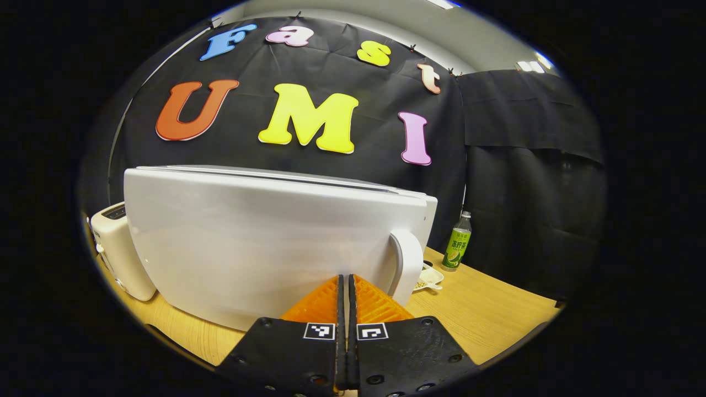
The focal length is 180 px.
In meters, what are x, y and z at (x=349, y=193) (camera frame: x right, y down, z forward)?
(0.000, -0.007, 0.129)

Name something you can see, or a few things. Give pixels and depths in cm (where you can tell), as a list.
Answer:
- toaster (118,251)
- door handle (407,264): 12.2 cm
- microwave door (265,243): 11.6 cm

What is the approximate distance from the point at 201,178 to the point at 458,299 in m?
0.473

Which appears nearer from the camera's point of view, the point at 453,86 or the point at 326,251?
the point at 326,251

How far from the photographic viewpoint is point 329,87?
0.533m

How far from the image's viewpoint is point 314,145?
0.563 m

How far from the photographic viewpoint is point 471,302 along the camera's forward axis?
0.826 ft

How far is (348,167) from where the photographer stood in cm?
61.1

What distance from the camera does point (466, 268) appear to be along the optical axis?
43.2 centimetres

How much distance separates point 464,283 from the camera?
343mm

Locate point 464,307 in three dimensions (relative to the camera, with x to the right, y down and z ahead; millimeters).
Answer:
(234, 247, 240)

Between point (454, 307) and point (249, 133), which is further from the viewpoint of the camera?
point (249, 133)

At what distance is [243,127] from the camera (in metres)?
0.458

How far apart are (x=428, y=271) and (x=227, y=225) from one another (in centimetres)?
46.1

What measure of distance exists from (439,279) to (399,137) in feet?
1.988

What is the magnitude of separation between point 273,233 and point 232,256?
44 mm

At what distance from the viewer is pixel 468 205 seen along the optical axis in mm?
791

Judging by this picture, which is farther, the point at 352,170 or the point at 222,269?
the point at 352,170
